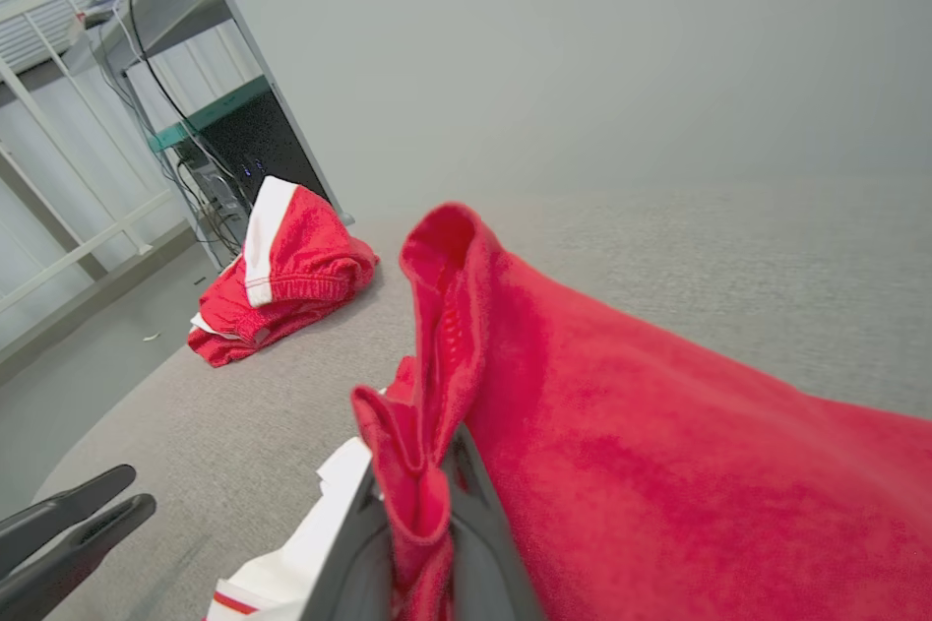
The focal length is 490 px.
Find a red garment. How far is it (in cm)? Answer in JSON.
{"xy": [302, 269], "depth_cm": 35.3}
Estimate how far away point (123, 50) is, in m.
0.867
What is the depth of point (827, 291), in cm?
21.4
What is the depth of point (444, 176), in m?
0.793
